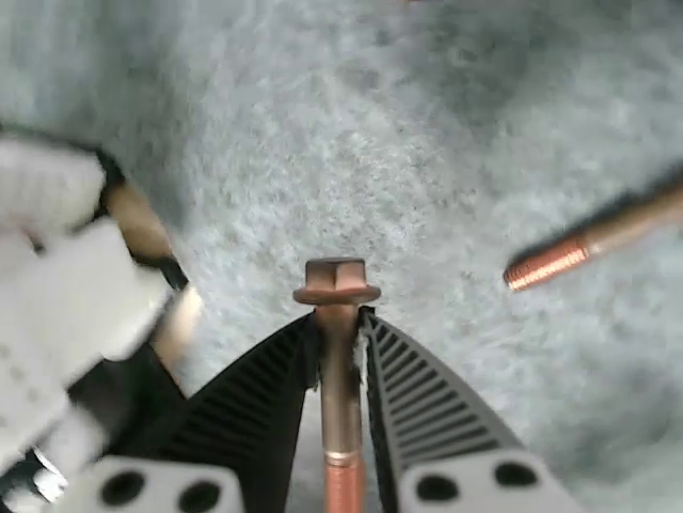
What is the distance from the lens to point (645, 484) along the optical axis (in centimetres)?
17.8

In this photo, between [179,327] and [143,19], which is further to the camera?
[179,327]

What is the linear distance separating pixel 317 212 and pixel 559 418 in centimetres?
11.6

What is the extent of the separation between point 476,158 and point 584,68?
0.117 feet

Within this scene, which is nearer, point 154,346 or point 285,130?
point 285,130

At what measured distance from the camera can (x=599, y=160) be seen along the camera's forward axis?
0.134 m

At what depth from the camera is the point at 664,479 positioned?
175mm

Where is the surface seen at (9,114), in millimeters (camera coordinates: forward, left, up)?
(211, 146, 61)

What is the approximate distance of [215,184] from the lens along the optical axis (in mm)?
185

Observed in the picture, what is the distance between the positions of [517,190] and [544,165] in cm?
1.1

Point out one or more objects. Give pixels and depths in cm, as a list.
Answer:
- copper bolt (337, 286): 11.2 cm

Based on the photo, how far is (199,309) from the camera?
0.726 feet

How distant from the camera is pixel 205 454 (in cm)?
8.1

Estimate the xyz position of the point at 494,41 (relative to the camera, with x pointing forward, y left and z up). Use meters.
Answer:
(0.130, -0.041, 0.057)

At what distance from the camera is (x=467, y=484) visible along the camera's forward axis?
71 mm

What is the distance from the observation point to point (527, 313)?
0.163m

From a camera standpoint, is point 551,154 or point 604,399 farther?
point 604,399

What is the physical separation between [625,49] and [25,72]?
0.706 ft
